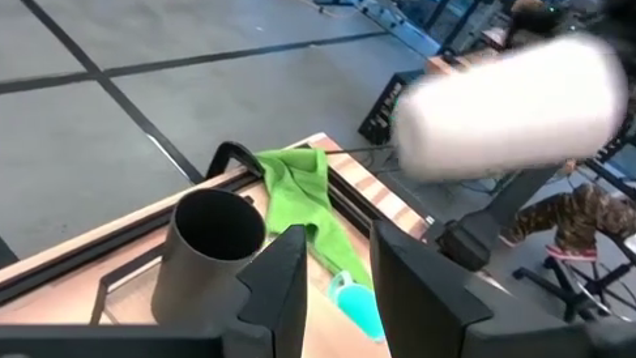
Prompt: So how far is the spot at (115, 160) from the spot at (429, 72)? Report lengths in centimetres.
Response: approx. 152.4 cm

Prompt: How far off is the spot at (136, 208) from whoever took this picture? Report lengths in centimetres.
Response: approx. 164.8 cm

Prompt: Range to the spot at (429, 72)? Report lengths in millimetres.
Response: approx. 2103 mm

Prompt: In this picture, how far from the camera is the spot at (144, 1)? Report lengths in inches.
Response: approx. 116.4 in

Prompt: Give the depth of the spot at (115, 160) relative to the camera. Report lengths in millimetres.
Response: approx. 1780 mm

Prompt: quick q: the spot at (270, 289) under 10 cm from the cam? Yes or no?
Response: yes

